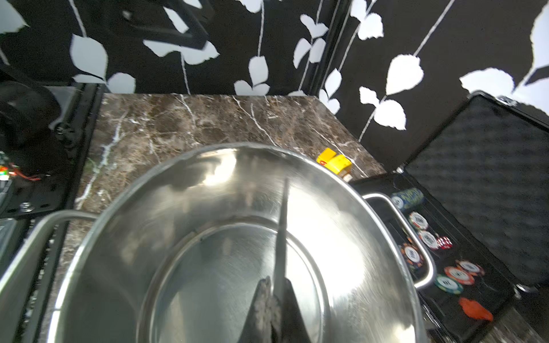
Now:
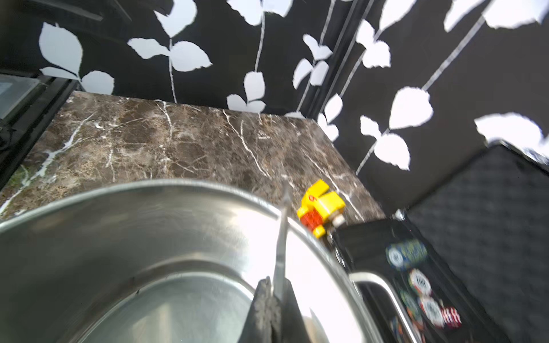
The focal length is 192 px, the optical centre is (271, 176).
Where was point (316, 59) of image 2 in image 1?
[313, 37]
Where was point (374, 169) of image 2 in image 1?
[375, 134]
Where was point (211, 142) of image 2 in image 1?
[229, 125]
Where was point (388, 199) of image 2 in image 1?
[389, 159]
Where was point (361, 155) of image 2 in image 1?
[362, 123]
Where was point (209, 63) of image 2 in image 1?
[217, 54]
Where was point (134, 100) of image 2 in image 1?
[156, 96]
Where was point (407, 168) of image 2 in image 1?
[403, 128]
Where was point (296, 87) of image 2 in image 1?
[296, 66]
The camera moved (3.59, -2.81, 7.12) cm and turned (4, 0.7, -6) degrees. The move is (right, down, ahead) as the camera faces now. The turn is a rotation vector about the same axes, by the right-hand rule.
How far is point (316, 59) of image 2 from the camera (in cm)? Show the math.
Match in image 1: (313, 37)
Lens distortion: small, but non-square pixels can throw off triangulation
Depth ~ 64.6 cm
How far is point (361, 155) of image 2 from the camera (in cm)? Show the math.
Match in image 1: (362, 123)
Lens distortion: small
Corrected for the turn = (362, 123) rotated by (-4, -0.7, 6) degrees = (362, 147)
Shift in y = 147 - 155 = -8 px, too small to triangulate
Depth ~ 59.1 cm
